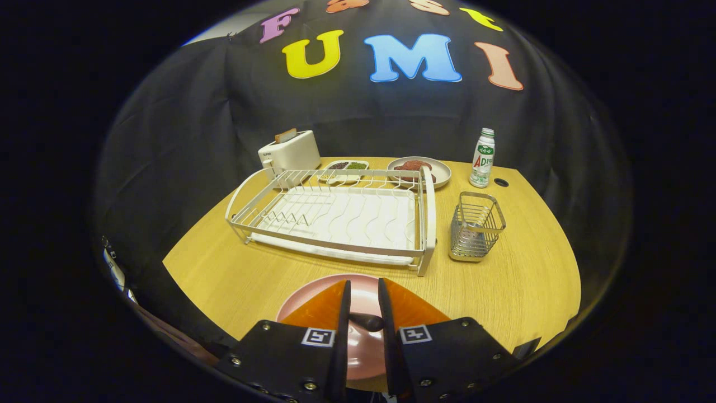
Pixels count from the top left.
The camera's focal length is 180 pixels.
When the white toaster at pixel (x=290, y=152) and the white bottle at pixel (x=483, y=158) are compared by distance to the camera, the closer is the white bottle.
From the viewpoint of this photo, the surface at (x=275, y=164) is 48.4 cm away.
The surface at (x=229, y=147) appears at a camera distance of 73.2 cm.
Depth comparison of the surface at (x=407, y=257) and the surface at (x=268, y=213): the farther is the surface at (x=268, y=213).
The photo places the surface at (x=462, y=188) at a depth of 46.7 cm.
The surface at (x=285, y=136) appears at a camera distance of 52.6 cm.
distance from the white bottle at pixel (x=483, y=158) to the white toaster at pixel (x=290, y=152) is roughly 54.9 cm
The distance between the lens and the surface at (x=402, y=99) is 54.8 cm.
